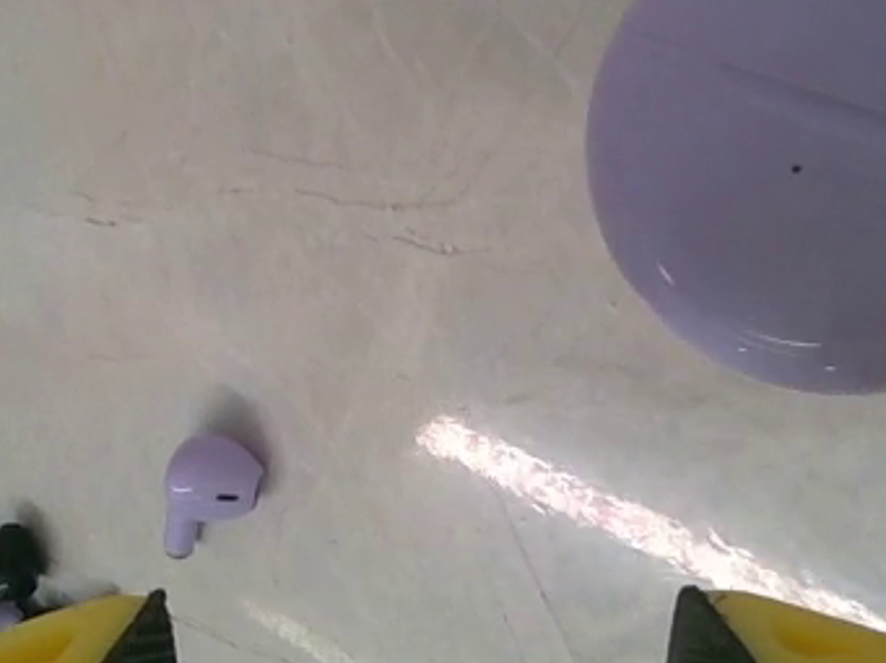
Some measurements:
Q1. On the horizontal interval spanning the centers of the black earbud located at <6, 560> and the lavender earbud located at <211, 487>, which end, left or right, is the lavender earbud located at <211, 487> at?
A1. right

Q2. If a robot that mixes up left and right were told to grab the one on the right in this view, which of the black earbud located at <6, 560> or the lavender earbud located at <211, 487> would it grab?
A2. the black earbud

